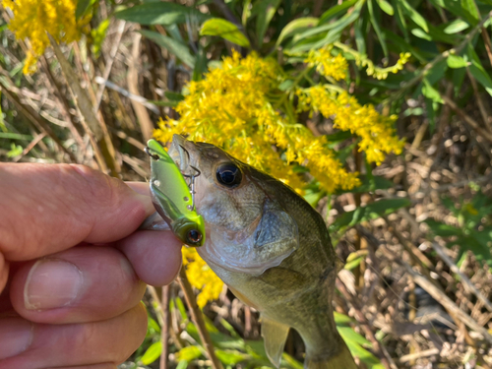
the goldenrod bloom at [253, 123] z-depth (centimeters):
24.8
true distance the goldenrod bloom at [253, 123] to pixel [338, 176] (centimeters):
4.1
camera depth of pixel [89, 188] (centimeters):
20.4
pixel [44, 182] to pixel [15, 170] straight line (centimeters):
1.0
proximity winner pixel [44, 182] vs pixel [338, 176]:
pixel [44, 182]
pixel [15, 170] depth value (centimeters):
18.9
